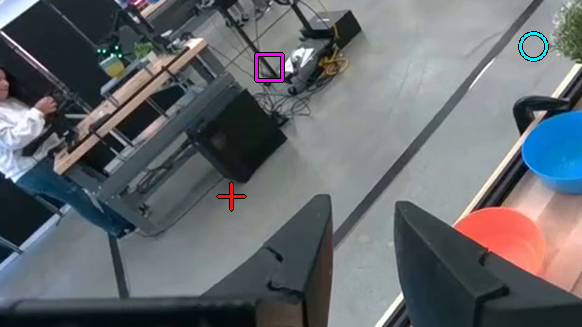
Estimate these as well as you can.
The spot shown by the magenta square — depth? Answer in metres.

3.38

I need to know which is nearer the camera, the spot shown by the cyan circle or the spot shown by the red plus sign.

spot shown by the cyan circle

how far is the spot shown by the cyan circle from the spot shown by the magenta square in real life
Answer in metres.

2.04

